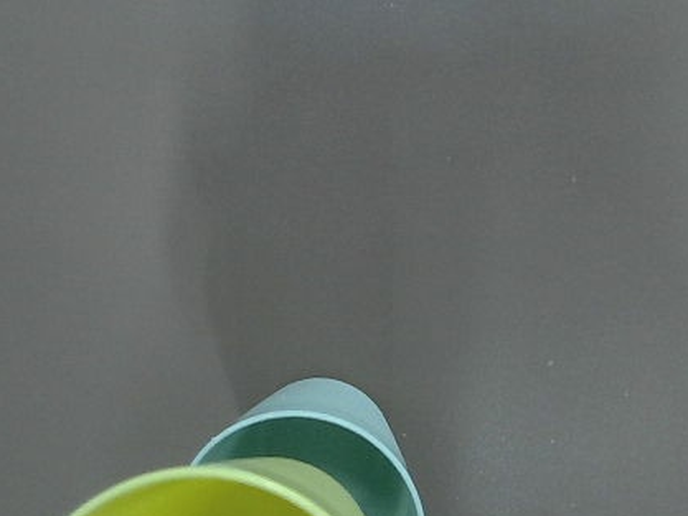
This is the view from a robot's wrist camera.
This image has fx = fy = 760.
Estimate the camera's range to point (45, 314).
322 millimetres
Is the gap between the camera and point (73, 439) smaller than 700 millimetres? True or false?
true
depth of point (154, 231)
317 millimetres
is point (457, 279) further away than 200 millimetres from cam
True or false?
true
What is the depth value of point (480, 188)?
308 millimetres
